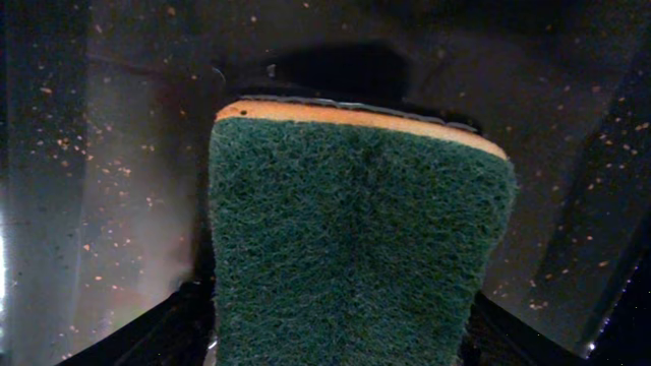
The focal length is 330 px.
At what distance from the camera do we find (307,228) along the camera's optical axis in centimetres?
7.2

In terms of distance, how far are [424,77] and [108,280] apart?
0.098 m

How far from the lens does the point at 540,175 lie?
84 millimetres

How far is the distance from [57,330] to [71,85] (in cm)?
7.0

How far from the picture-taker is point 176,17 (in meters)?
0.072

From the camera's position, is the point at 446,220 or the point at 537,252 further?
the point at 537,252

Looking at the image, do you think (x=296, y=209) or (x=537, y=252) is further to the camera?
(x=537, y=252)

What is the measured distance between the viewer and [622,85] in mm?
79

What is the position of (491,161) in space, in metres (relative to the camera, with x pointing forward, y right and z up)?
(0.061, 0.030, 0.004)

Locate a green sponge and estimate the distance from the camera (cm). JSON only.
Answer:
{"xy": [355, 244], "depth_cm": 7.5}

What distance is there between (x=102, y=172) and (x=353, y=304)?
0.230ft

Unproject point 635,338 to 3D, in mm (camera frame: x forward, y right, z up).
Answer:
(91, 85, -43)

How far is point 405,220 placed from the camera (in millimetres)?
69

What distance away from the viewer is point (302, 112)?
0.067 m

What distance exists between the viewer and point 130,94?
0.076 metres

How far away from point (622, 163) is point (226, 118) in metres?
0.097

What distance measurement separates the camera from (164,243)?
0.087 m

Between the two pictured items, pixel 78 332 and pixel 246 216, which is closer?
pixel 246 216
